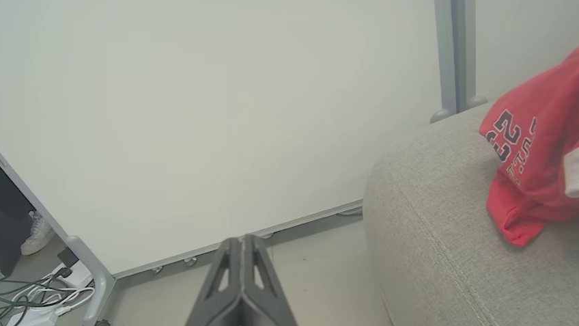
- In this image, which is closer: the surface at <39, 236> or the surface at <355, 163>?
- The surface at <355, 163> is closest.
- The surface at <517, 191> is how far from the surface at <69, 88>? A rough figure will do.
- Just about 76 cm.
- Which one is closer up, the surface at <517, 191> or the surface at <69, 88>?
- The surface at <517, 191> is closer.
